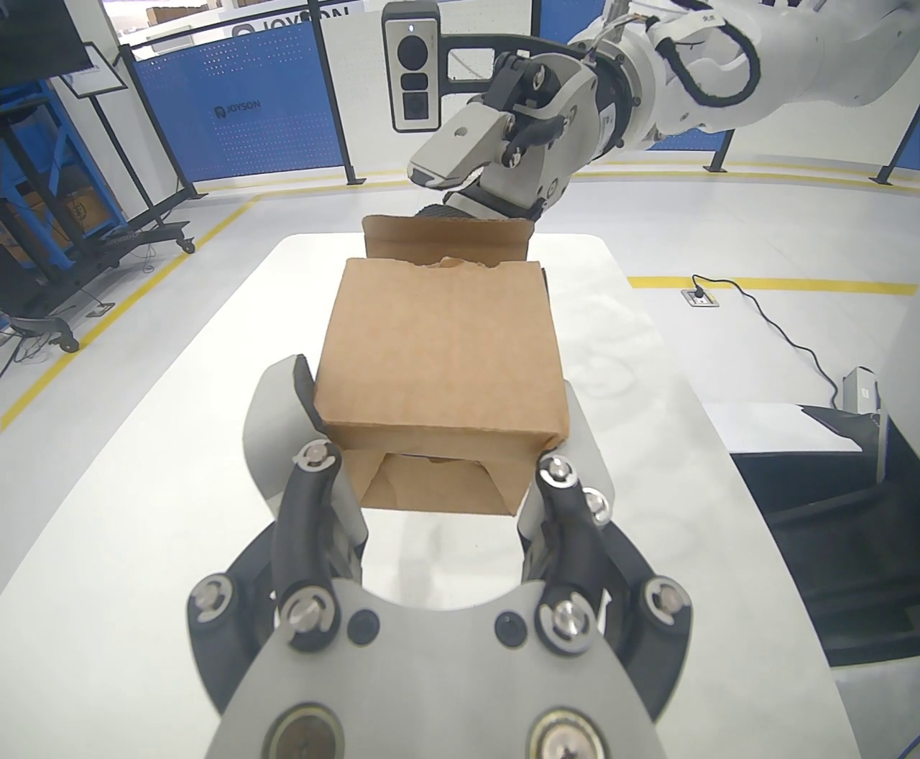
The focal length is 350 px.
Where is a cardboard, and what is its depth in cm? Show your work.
Position in the image: (442, 391)
Edges: (321, 361), (561, 369)
Apparent size = √((561 − 321)² + (369 − 361)²) = 240 px
Actual size ≈ 7.8 cm
Depth = focal length × actual size ÷ apparent size = 350 × 7.8 ÷ 240 = 11.4 cm
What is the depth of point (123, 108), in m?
2.294
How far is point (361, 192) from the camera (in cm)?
263.8
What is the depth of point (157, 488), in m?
0.294
